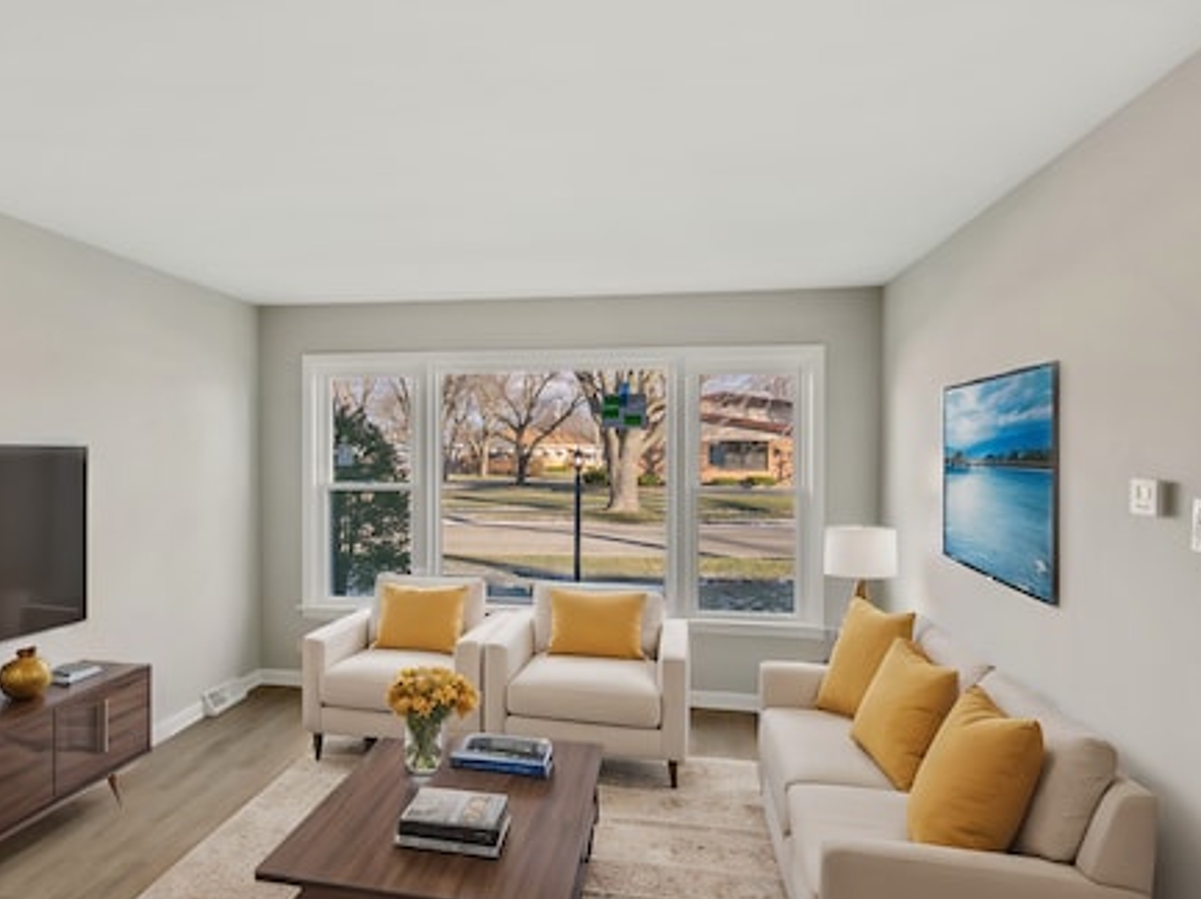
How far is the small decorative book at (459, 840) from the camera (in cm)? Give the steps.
Endpoints: (392, 843), (507, 836)
Actual span ≈ 34.1 cm
Span in pixels = √((507 - 392)² + (843 - 836)²) = 115 px
Focal length ≈ 810 px
Depth = focal length · actual span / span in pixels = 810 · 34.1 / 115 = 240.2 cm
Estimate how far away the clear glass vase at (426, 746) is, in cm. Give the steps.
Endpoints: (425, 715), (425, 778)
Actual span ≈ 22.4 cm
Span in pixels = 778 - 715 = 63 px
Depth = focal length · actual span / span in pixels = 810 · 22.4 / 63 = 288.0 cm
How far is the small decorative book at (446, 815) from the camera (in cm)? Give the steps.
Endpoints: (402, 811), (507, 822)
Actual span ≈ 31.7 cm
Span in pixels = √((507 - 402)² + (822 - 811)²) = 106 px
Depth = focal length · actual span / span in pixels = 810 · 31.7 / 106 = 242.2 cm
